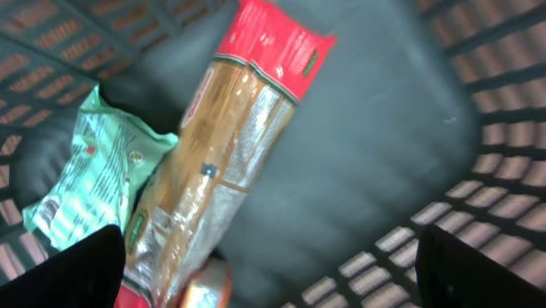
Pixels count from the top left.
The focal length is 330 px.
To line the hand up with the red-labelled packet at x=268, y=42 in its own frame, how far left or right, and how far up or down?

0.2 cm right, 2.5 cm up

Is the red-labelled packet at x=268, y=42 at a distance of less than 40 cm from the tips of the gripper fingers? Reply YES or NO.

YES

